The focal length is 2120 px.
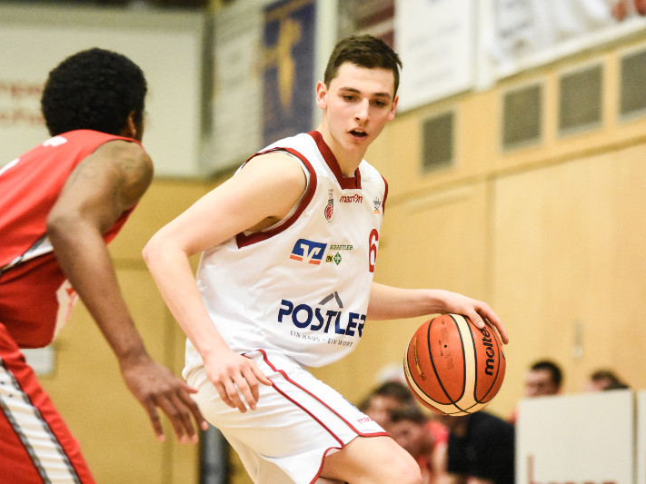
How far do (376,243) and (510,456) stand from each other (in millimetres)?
6924

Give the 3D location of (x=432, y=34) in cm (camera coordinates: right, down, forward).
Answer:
(101, -193, 1972)

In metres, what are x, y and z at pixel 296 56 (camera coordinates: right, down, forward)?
(-0.29, -2.07, 23.70)

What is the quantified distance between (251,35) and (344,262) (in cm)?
1924

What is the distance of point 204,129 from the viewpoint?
27.5 m

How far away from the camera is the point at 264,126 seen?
24.8m

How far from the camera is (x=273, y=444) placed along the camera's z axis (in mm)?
6278

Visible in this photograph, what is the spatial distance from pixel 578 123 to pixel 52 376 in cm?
1184

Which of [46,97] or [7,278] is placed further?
[46,97]

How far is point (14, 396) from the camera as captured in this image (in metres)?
4.99

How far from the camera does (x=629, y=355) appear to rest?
1536 cm

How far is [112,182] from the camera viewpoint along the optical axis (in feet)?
17.2

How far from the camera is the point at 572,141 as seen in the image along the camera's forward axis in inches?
667

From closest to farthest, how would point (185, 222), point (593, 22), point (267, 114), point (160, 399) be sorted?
point (160, 399), point (185, 222), point (593, 22), point (267, 114)

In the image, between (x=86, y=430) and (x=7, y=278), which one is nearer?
(x=7, y=278)

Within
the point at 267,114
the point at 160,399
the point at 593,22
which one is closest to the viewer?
the point at 160,399

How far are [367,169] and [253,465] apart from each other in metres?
1.13

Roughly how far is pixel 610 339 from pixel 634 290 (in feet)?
1.75

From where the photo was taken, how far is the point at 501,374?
23.4 feet

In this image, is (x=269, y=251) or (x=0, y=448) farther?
(x=269, y=251)

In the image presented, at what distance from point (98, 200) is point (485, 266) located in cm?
1353

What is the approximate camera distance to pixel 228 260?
21.2ft

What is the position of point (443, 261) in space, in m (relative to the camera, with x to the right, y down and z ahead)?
(1.11, 0.18, 19.44)
